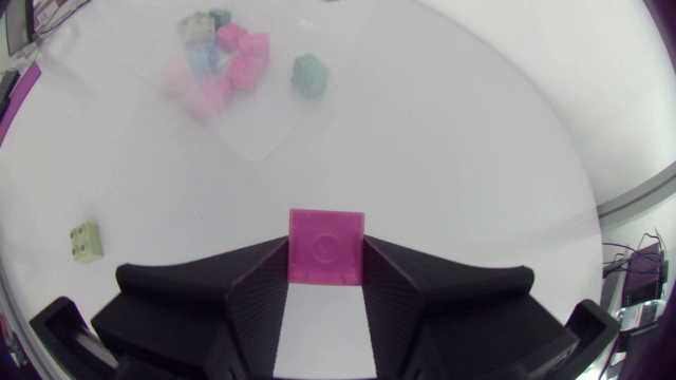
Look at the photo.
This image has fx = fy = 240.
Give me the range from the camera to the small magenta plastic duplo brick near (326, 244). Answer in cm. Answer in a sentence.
Measured from the camera, the small magenta plastic duplo brick near (326, 244) is 9.5 centimeters away.
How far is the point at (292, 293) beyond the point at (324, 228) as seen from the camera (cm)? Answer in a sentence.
The additional distance from the camera to the point at (292, 293), beyond the point at (324, 228), is 6.6 centimeters.
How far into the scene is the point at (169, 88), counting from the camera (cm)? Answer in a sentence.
The distance from the camera to the point at (169, 88) is 21.0 centimeters.
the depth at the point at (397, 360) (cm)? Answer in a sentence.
The range from the camera to the point at (397, 360) is 5.0 centimeters.
